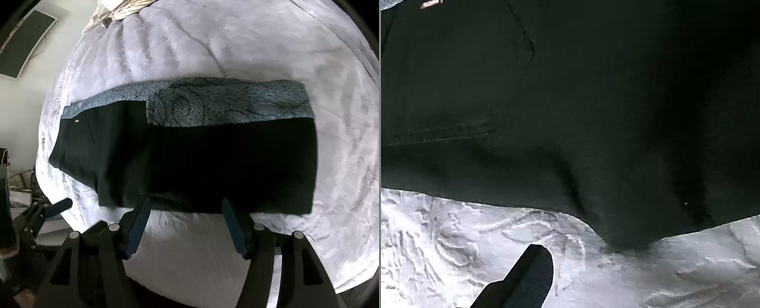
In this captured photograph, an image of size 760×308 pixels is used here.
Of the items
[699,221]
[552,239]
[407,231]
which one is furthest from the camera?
[407,231]

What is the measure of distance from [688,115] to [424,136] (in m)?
0.180

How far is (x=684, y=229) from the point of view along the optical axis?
172 mm

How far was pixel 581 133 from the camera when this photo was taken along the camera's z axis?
0.190 meters

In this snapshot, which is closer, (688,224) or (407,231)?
(688,224)

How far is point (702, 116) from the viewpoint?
6.66 inches

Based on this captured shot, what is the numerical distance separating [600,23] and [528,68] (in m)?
0.052

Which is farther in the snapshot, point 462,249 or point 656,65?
point 462,249

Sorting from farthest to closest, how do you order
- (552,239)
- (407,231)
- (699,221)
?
1. (407,231)
2. (552,239)
3. (699,221)

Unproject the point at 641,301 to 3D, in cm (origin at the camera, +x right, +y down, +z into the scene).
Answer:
(3.7, 8.5, 17.7)

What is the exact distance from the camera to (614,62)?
0.187 metres

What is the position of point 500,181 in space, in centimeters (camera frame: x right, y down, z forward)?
(-4.4, 1.6, 20.7)

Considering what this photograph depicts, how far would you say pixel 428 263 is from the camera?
0.225m

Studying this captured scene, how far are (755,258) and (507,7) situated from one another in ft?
0.735

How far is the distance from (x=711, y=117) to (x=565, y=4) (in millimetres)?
116

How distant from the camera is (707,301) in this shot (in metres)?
0.166

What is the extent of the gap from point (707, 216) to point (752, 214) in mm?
26

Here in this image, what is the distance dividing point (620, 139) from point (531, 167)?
5.6 centimetres

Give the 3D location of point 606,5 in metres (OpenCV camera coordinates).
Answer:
(0.018, -0.091, 0.192)

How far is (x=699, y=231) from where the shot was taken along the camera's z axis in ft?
0.565

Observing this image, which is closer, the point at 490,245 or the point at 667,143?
the point at 667,143

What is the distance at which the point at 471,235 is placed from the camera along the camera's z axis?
0.708 feet

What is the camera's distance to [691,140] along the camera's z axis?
0.559 feet
